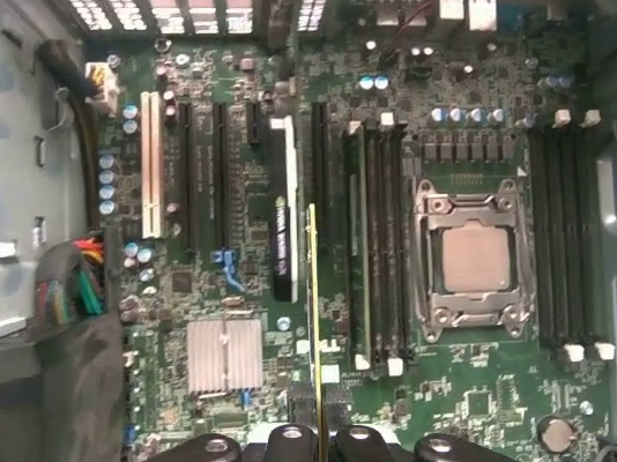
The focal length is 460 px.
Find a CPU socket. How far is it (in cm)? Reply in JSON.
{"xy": [473, 269], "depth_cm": 28.6}
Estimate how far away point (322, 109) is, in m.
0.28
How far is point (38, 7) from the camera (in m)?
0.22
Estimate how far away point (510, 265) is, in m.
0.29
